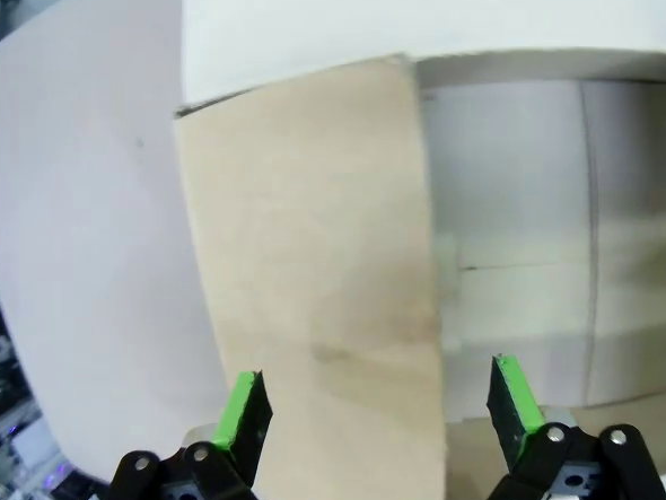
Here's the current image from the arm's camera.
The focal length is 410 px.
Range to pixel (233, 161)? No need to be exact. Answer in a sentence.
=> From the viewpoint of this photo, pixel (233, 161) is 16 cm away.
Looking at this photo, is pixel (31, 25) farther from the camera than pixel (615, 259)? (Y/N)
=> Y
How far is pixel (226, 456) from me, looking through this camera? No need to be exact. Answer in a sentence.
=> Measured from the camera, pixel (226, 456) is 10 cm away.
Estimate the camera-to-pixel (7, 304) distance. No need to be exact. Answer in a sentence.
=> Pixel (7, 304) sits 41 cm from the camera.
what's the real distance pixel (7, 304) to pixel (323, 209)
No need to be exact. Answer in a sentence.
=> The 3D distance between pixel (7, 304) and pixel (323, 209) comes to 51 cm.
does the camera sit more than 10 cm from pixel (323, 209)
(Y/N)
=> Y
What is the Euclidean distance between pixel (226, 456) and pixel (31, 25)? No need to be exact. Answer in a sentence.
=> Pixel (31, 25) lies at a distance from pixel (226, 456) of about 46 cm.
